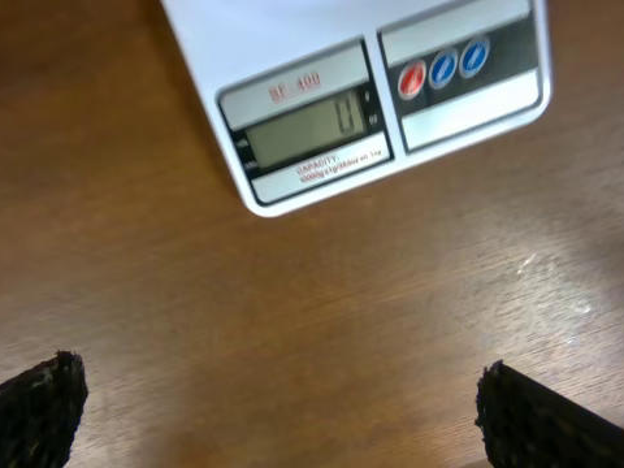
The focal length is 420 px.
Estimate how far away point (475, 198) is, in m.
0.222
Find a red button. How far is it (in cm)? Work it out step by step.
Pixel: (414, 73)
Edge pixels: (412, 63), (412, 98)
Span in pixels = 98 - 63 = 35 px
Real span ~ 1.5 cm
Depth = focal length * real span / span in pixels = 420 * 1.5 / 35 = 18.0 cm
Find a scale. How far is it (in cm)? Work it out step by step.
Pixel: (354, 86)
Edge pixels: (204, 108), (544, 108)
Span in pixels = 544 - 204 = 340 px
Real span ~ 15.7 cm
Depth = focal length * real span / span in pixels = 420 * 15.7 / 340 = 19.4 cm
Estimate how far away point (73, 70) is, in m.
0.196
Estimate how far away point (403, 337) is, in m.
0.240
